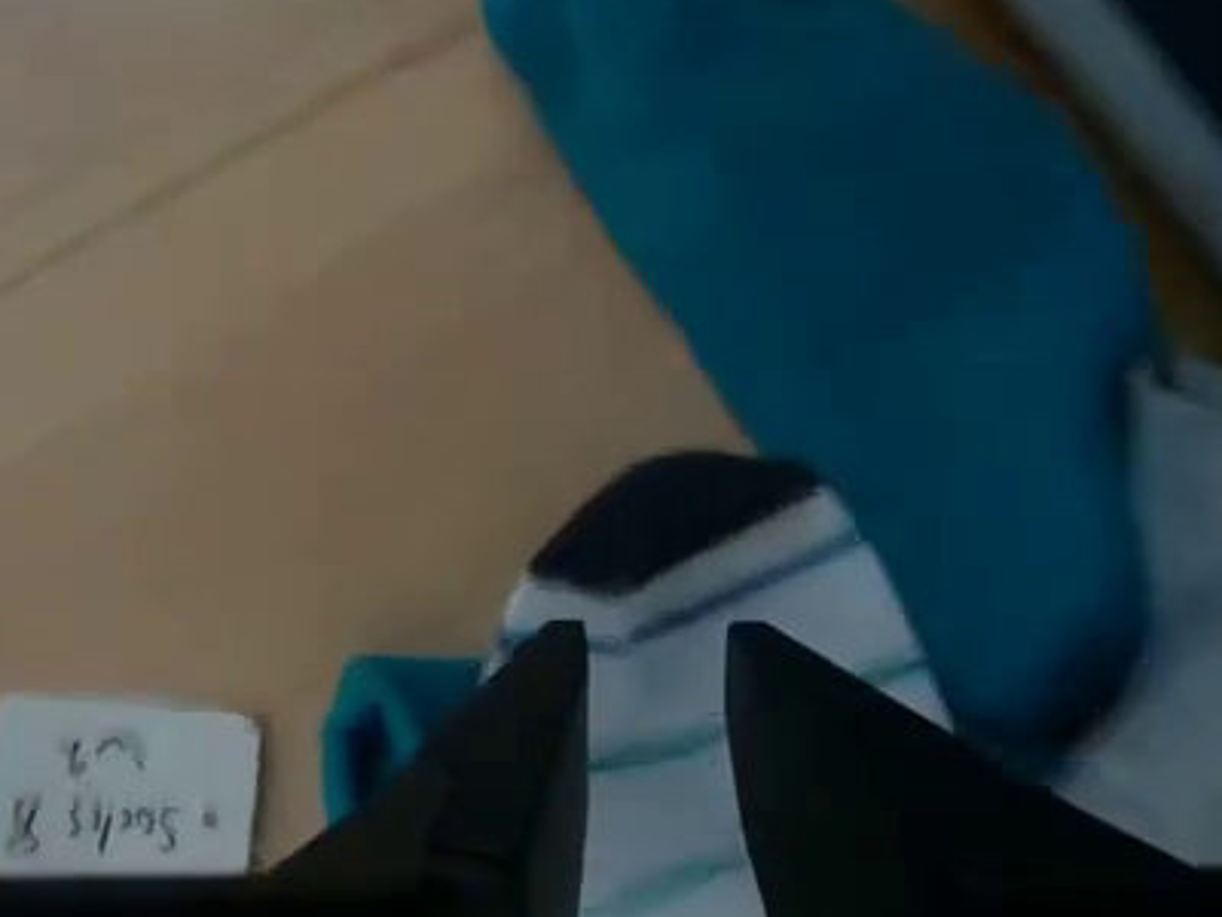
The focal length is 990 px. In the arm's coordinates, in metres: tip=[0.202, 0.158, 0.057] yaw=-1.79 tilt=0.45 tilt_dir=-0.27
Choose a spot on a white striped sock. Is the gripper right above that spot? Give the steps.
White striped sock: at (652, 817)
Where the gripper would land: (632, 643)
Offset right in the image ≈ 0.004 m
Offset up in the image ≈ -0.027 m
Image right, in the arm's axes = (cos(yaw), sin(yaw)) = (cos(-1.79), sin(-1.79)) = (-0.217, -0.976)
Image up, in the arm's axes = (-sin(yaw), cos(yaw)) = (0.976, -0.217)
Move = offset right * image right + offset up * image up = 0.004 * (-0.217, -0.976) + (-0.027) * (0.976, -0.217) = (-0.027, 0.002) m
Target = tip + move = (0.202, 0.158) + (-0.027, 0.002) = (0.175, 0.160) m
Length of the move = sqrt((-0.027)^2 + 0.002^2) = 0.027 m
Lined up (within 0.02 m)? 0.027 >= 0.02, so no
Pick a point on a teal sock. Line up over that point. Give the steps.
Teal sock: at (869, 267)
Where the gripper would land: (632, 643)
Offset right in the image ≈ 0.040 m
Offset up in the image ≈ 0.060 m
Image right, in the arm's axes = (cos(yaw), sin(yaw)) = (cos(-1.79), sin(-1.79)) = (-0.217, -0.976)
Image up, in the arm's axes = (-sin(yaw), cos(yaw)) = (0.976, -0.217)
Move = offset right * image right + offset up * image up = 0.040 * (-0.217, -0.976) + 0.060 * (0.976, -0.217) = (0.050, -0.052) m
Target = tip + move = (0.202, 0.158) + (0.050, -0.052) = (0.252, 0.106) m
Length of the move = sqrt(0.050^2 + (-0.052)^2) = 0.072 m
Lined up already (within 0.02 m)? 0.072 >= 0.02, so no
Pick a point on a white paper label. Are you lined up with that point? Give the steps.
White paper label: at (123, 787)
Where the gripper would land: (632, 643)
Offset right in the image ≈ -0.082 m
Offset up in the image ≈ -0.024 m
Image right, in the arm's axes = (cos(yaw), sin(yaw)) = (cos(-1.79), sin(-1.79)) = (-0.217, -0.976)
Image up, in the arm's axes = (-sin(yaw), cos(yaw)) = (0.976, -0.217)
Move = offset right * image right + offset up * image up = -0.082 * (-0.217, -0.976) + (-0.024) * (0.976, -0.217) = (-0.006, 0.085) m
Target = tip + move = (0.202, 0.158) + (-0.006, 0.085) = (0.196, 0.243) m
Length of the move = sqrt((-0.006)^2 + 0.085^2) = 0.085 m
Lined up (within 0.02 m)? 0.085 >= 0.02, so no
